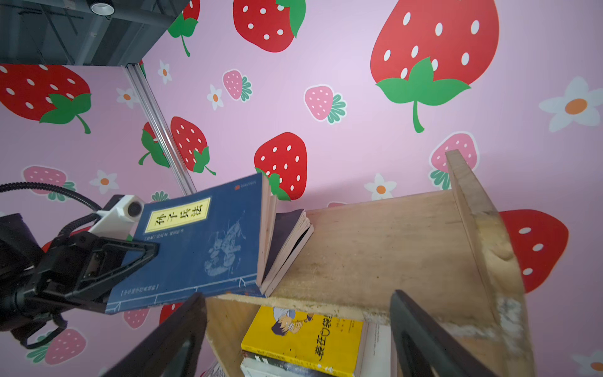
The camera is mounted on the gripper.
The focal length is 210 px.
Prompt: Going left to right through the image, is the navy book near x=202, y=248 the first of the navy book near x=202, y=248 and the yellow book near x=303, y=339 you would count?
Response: yes

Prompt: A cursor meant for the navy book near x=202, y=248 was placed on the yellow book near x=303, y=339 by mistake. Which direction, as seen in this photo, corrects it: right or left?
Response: left

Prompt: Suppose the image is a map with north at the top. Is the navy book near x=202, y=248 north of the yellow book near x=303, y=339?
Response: yes

